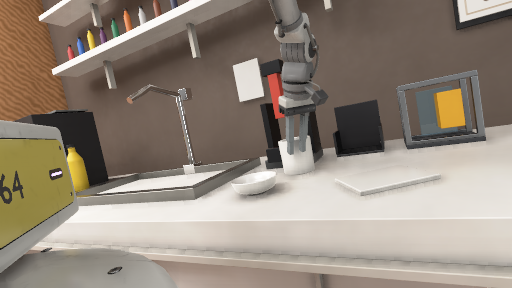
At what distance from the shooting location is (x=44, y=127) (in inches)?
8.19

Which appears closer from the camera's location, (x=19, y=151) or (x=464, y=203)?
(x=19, y=151)

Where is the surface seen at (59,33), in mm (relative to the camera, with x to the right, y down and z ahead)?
(-1521, -856, 2062)

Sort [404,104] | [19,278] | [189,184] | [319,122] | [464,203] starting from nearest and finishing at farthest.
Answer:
[19,278]
[464,203]
[404,104]
[189,184]
[319,122]

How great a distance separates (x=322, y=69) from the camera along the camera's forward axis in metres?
1.256

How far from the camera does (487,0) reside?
94.8cm

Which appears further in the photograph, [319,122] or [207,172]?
[319,122]

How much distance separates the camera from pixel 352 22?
1.171 meters

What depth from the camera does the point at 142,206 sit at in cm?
70.7

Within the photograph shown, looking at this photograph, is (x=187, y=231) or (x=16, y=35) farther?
(x=16, y=35)

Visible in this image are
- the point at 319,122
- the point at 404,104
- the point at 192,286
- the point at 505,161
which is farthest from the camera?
the point at 319,122

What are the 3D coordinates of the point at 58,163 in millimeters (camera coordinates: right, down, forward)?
(-158, 16, 213)

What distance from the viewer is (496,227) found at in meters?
0.305

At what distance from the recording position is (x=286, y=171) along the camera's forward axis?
734mm

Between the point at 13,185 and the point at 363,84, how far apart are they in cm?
124.4

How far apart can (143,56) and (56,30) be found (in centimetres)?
94.7

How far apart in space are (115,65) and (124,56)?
111 millimetres

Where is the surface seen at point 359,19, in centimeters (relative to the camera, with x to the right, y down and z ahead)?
(45.0, -54.1, 115.8)

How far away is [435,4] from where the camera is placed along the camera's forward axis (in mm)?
1037

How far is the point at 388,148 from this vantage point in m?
0.845

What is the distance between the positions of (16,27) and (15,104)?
57.2cm

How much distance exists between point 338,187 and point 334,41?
2.947 ft

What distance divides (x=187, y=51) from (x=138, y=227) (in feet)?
4.072
